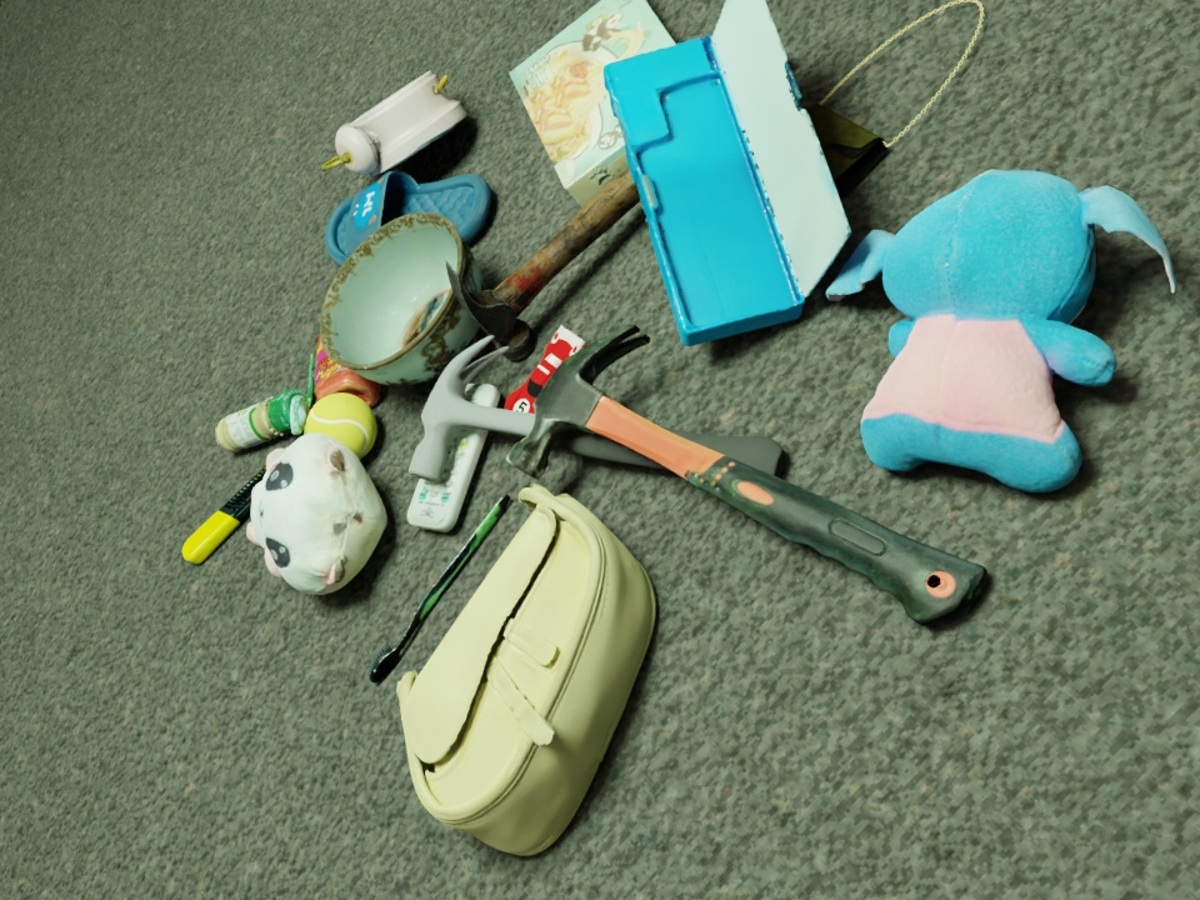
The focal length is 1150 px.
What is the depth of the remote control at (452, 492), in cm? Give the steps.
Edges: (481, 384), (427, 530)
Real size across the view ≈ 13.2 cm
Size in pixels = √((481 - 427)² + (530 - 384)²) = 156 px
Depth = focal length · real size / size in pixels = 1150 · 13.2 / 156 = 97.3 cm
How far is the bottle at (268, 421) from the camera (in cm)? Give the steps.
Edges: (215, 435), (309, 407)
Real size across the view ≈ 9.8 cm
Size in pixels = √((309 - 215)² + (435 - 407)²) = 98 px
Depth = focal length · real size / size in pixels = 1150 · 9.8 / 98 = 115.0 cm
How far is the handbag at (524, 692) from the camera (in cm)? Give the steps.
Edges: (621, 540), (440, 821)
Real size across the view ≈ 23.5 cm
Size in pixels = √((621 - 440)² + (821 - 540)²) = 334 px
Depth = focal length · real size / size in pixels = 1150 · 23.5 / 334 = 80.9 cm
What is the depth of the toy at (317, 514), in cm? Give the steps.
Edges: (315, 433), (315, 595)
Real size across the view ≈ 14.3 cm
Size in pixels = 595 - 433 = 162 px
Depth = focal length · real size / size in pixels = 1150 · 14.3 / 162 = 101.5 cm
